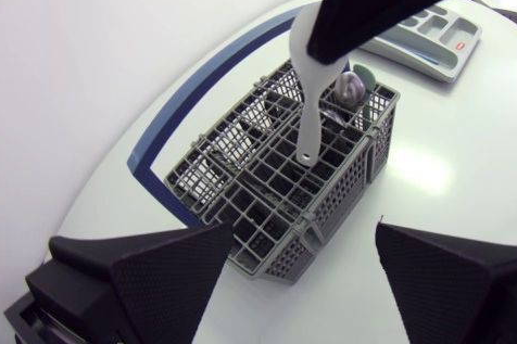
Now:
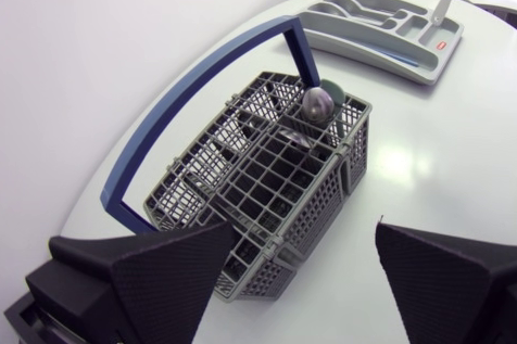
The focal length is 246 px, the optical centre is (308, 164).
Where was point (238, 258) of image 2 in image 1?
[266, 234]
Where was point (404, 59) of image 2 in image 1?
[425, 56]
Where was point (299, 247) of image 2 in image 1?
[322, 230]
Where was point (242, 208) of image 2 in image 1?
[272, 185]
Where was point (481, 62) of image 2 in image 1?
[498, 64]
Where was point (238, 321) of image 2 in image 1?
[251, 306]
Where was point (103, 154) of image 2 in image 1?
[117, 136]
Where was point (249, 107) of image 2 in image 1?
[278, 89]
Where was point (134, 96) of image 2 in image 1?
[152, 79]
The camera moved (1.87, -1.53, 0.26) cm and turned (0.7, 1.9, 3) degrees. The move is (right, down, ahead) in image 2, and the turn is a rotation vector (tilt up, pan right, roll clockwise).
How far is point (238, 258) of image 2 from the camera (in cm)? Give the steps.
In image 1: (266, 234)
Lens distortion: too large to triangulate
Depth by eye ≈ 17.1 cm
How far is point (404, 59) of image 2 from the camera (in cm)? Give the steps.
In image 1: (425, 56)
Lens distortion: too large to triangulate
Depth by eye ≈ 42.8 cm
